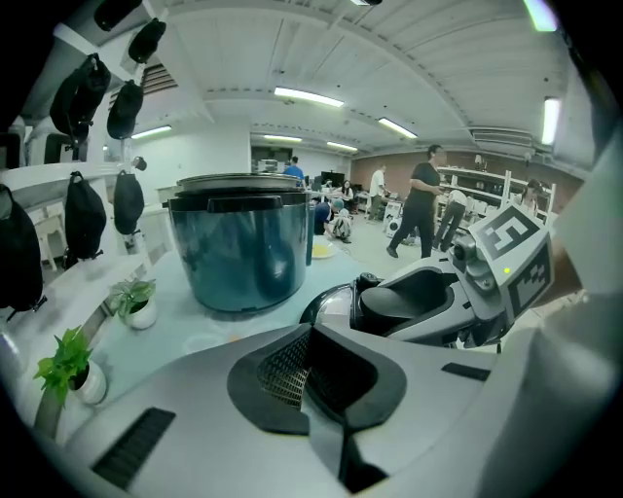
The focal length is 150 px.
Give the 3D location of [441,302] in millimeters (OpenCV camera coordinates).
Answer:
(155, 62, 134)

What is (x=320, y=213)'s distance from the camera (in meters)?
2.523

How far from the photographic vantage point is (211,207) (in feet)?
0.421

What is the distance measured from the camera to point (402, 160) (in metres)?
3.951

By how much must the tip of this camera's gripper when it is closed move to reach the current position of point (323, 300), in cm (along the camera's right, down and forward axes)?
(1.4, 2.5, 11.6)

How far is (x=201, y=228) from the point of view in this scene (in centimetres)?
15.2

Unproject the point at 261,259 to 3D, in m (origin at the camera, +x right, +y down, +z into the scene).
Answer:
(-0.065, 0.012, 0.193)

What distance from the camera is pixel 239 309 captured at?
0.690ft

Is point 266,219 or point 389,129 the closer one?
point 266,219

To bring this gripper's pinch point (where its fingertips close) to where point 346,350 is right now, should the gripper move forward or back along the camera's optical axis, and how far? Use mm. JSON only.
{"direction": "back", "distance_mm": 46}

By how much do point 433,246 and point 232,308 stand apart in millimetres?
3600

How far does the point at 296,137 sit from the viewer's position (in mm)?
4127

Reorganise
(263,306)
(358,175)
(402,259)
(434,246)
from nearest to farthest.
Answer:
1. (263,306)
2. (402,259)
3. (434,246)
4. (358,175)

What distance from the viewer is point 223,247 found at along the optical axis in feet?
0.545

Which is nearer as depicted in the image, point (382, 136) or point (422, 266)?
point (422, 266)

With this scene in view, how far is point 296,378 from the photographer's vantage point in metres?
0.076

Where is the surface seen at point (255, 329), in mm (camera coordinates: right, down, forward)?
(-87, 127, 212)

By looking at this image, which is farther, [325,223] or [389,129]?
[389,129]

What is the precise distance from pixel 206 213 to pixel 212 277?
0.091m

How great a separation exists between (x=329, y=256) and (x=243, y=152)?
445.1cm

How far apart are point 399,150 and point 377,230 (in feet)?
10.335

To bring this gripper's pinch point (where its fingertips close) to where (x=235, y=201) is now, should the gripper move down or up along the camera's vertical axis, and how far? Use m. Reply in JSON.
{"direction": "up", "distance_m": 0.102}

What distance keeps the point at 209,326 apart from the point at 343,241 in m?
2.519

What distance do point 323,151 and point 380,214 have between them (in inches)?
129.67

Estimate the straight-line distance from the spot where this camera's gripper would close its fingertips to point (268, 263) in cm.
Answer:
11.8

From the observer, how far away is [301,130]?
159.37 inches

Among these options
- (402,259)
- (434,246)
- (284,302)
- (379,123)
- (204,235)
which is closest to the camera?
(204,235)
